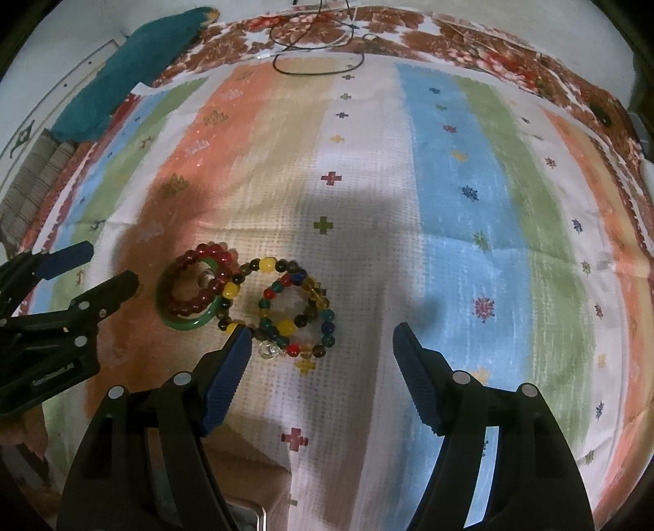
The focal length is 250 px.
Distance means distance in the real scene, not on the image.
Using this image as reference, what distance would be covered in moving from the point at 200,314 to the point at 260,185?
136 millimetres

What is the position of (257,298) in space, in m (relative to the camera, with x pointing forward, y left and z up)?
(0.193, 0.054, -0.024)

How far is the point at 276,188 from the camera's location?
0.764ft

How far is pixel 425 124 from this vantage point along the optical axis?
261 millimetres

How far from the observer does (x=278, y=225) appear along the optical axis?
0.705 ft

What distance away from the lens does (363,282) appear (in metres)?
0.187

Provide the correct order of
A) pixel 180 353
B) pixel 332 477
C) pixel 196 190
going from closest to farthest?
pixel 332 477
pixel 180 353
pixel 196 190

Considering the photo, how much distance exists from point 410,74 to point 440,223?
0.321m

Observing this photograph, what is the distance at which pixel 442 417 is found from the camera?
0.062 m

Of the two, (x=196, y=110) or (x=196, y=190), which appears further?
(x=196, y=110)

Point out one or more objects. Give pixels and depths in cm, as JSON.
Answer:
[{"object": "small silvery charm", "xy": [268, 350], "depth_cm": 17.5}]

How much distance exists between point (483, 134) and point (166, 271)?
408 millimetres

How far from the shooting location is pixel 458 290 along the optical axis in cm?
17.8

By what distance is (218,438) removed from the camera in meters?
0.148

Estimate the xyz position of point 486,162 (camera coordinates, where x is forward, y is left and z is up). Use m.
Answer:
(0.231, -0.186, 0.122)

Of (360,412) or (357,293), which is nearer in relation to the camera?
(360,412)

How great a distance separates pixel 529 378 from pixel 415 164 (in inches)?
9.11

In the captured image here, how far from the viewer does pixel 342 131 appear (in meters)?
0.259
